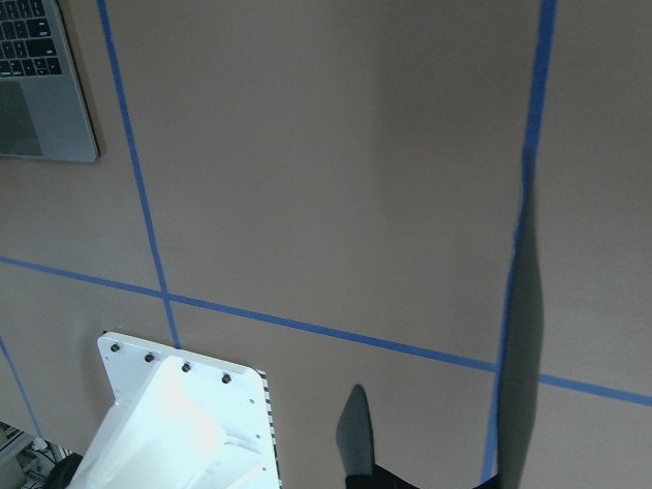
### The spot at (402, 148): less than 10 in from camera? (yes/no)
no

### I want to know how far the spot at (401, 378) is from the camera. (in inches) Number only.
20.0

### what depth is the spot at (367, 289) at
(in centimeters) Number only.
47.1

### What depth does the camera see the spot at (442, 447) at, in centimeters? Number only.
52.9

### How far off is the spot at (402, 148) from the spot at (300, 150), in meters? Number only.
0.094

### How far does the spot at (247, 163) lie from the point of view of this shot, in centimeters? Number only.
45.7

